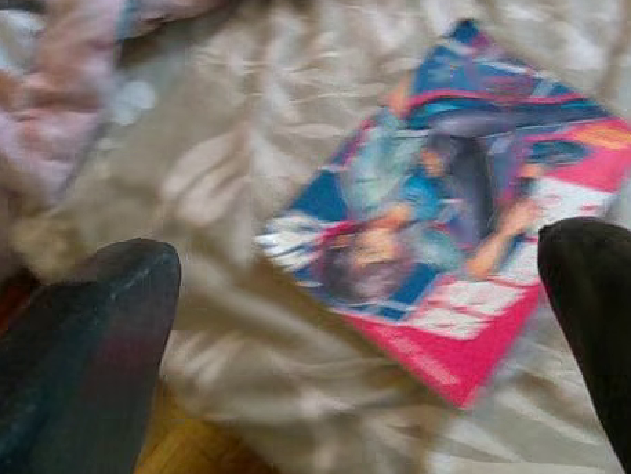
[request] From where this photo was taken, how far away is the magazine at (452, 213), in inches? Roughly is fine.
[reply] I'd say 11 in.
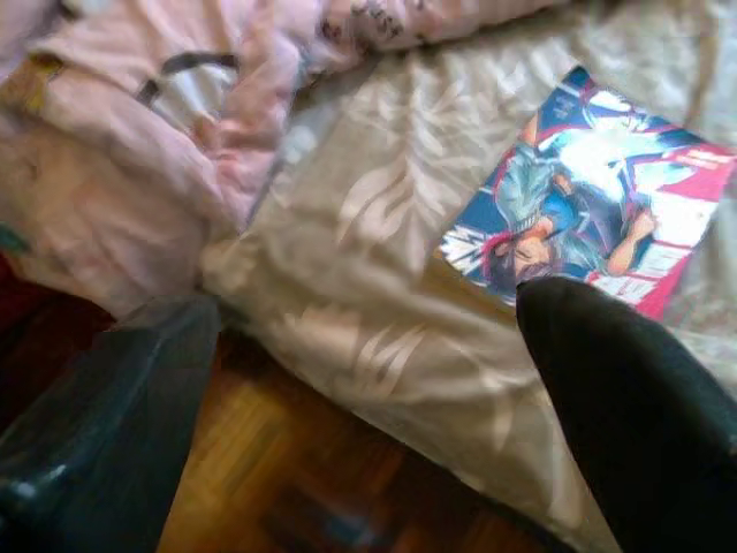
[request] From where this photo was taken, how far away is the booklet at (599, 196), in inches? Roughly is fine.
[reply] I'd say 12 in.
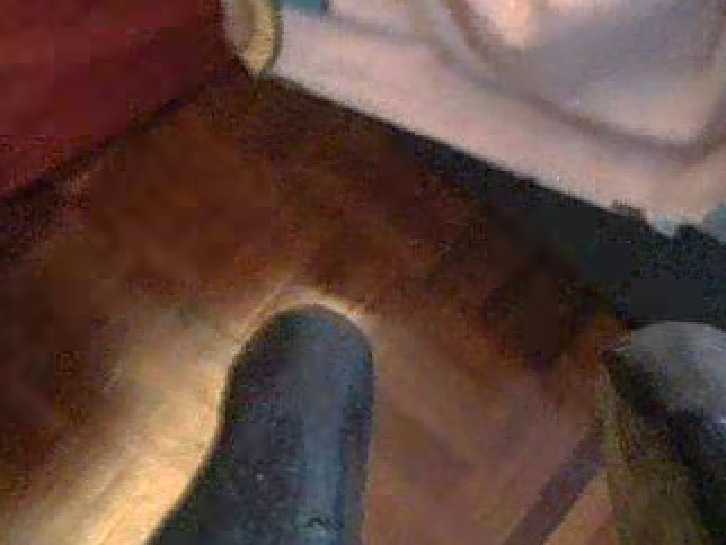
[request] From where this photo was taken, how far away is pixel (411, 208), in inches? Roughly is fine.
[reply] I'd say 28 in.
